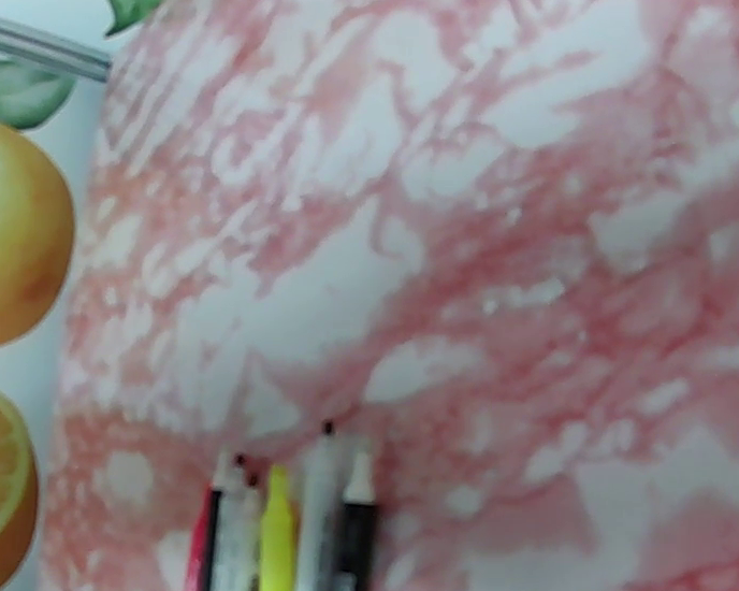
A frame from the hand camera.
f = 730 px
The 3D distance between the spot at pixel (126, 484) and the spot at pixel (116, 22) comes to 561 mm.
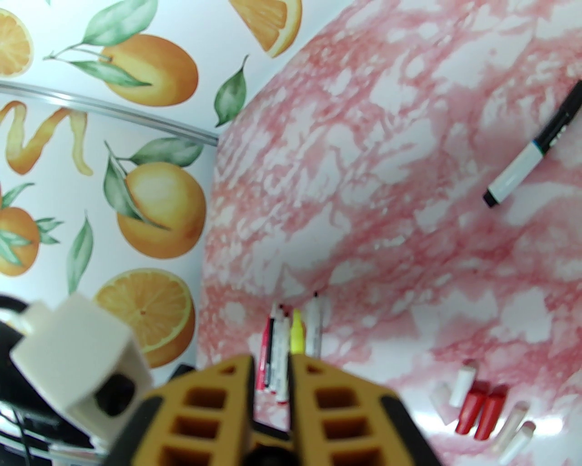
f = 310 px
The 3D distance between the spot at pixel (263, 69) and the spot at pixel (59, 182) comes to 605 mm.
